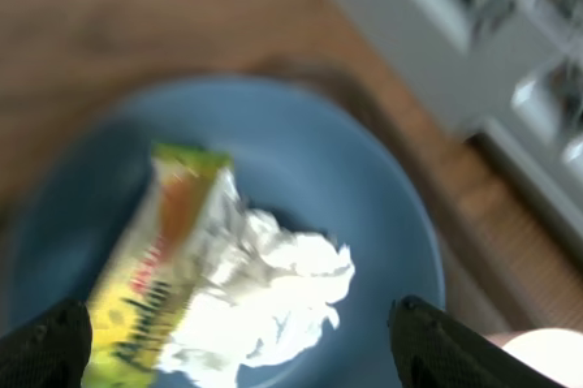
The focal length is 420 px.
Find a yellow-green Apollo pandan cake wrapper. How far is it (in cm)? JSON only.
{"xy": [149, 279], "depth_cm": 20.2}
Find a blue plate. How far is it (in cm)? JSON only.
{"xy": [316, 171], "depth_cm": 23.9}
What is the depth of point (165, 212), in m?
0.22
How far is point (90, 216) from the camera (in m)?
0.22
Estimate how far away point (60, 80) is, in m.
0.27
